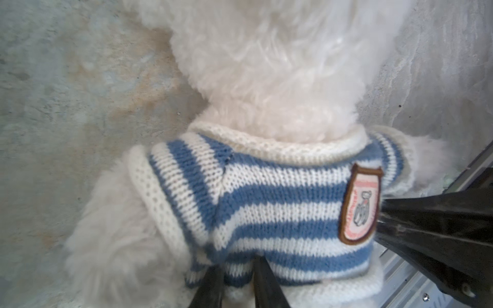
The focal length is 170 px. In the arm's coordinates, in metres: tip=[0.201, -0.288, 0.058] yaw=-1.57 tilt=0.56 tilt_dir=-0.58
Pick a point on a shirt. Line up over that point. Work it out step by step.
Shirt: at (266, 203)
Where the gripper would land: (236, 263)
Gap right in the picture ≈ 0.005 m
Gap up in the picture ≈ 0.035 m
Picture right, in the arm's axes = (cos(yaw), sin(yaw)) = (cos(-1.57), sin(-1.57)) = (0.001, -1.000)
Picture up, in the arm's axes = (-sin(yaw), cos(yaw)) = (1.000, 0.001)
Move = gap right × picture right + gap up × picture up = 0.005 × (0.001, -1.000) + 0.035 × (1.000, 0.001) = (0.035, -0.005) m
Goal = tip + move = (0.201, -0.288) + (0.035, -0.005) = (0.236, -0.293) m
Length of the move = √(0.035² + (-0.005)²) = 0.035 m
Already lined up (within 0.02 m)? 0.035 ≥ 0.02, so no
